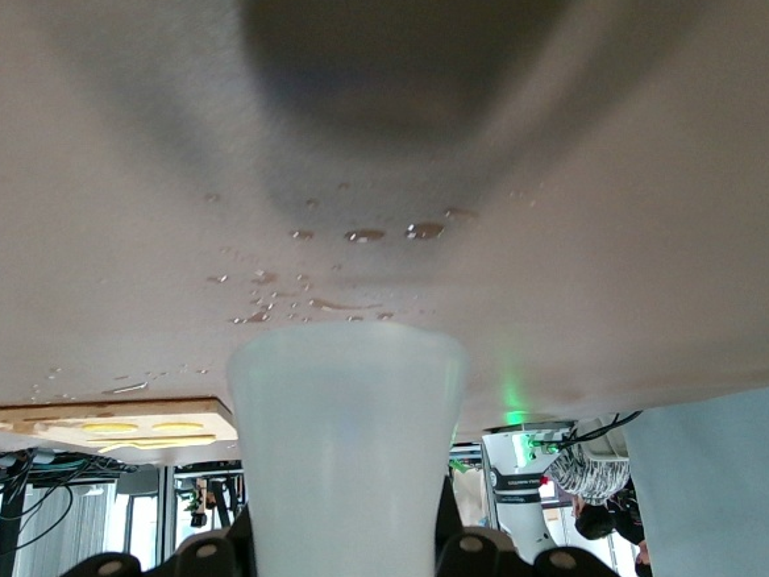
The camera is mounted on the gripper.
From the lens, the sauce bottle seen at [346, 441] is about 13.0 centimetres away.
